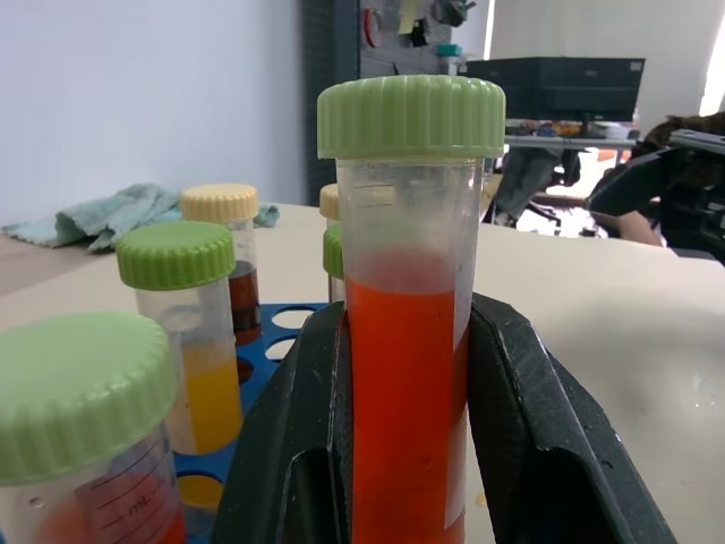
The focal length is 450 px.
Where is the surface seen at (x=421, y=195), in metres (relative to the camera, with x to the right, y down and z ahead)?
(0.010, -0.013, 0.074)

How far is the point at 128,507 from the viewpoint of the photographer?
0.087 metres

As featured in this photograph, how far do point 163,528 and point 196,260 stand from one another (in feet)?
0.240

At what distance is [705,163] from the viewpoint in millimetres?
232

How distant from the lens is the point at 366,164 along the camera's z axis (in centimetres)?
7.5

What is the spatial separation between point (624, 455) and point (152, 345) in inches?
3.33

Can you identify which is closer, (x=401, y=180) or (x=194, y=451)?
(x=401, y=180)

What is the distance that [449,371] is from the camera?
0.081 meters

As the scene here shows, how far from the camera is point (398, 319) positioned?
0.078m

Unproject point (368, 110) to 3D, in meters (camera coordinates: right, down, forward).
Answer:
(0.001, -0.026, 0.070)

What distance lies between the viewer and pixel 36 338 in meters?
0.088

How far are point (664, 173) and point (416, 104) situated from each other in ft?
0.738

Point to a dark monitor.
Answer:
[561,84]

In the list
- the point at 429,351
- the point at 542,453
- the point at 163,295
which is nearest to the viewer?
the point at 542,453

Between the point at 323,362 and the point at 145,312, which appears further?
the point at 145,312

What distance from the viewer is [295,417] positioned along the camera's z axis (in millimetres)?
61

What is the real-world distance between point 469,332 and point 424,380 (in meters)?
0.013

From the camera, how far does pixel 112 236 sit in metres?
0.506
